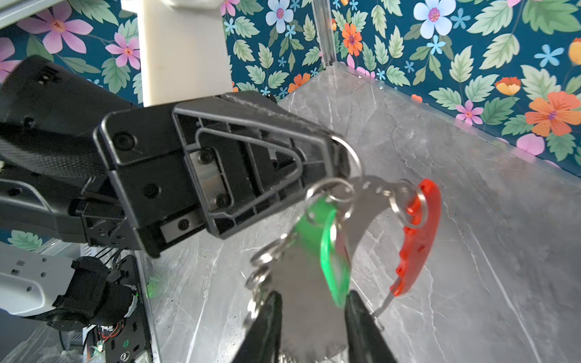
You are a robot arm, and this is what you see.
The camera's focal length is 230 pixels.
The camera depth at the point at (456,27) is 41 centimetres.
The distance from the point at (456,27) to the point at (169,241) is 56 centimetres.
Of the point at (169,241) and the point at (245,84), nearest the camera position is the point at (169,241).
Looking through the camera, the point at (398,144) is about 50 centimetres away.
The picture puts the point at (62,111) at a depth of 14 centimetres.
